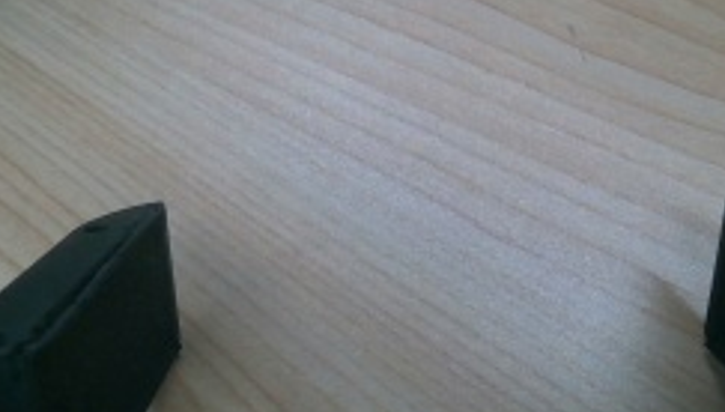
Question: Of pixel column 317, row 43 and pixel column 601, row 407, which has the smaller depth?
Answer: pixel column 601, row 407

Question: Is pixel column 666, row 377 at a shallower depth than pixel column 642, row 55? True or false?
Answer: true

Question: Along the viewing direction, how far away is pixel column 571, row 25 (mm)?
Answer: ~132 mm

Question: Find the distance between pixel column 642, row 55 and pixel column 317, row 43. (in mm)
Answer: ~66 mm

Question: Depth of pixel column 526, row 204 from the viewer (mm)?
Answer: ~113 mm

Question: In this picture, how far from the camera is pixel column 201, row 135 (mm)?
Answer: ~123 mm

